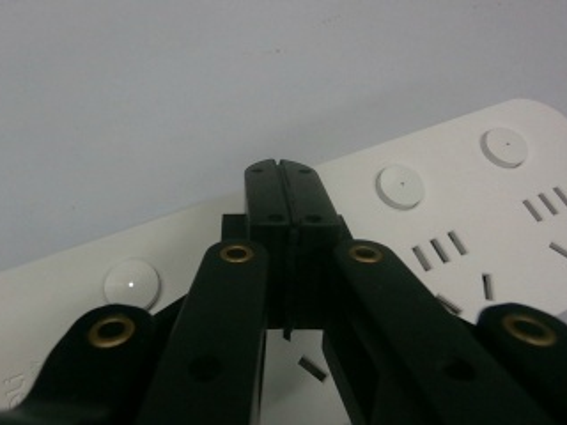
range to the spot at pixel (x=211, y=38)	18.2 cm
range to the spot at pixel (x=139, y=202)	14.1 cm
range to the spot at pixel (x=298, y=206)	8.7 cm
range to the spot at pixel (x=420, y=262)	11.4 cm
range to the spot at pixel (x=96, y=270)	9.8 cm
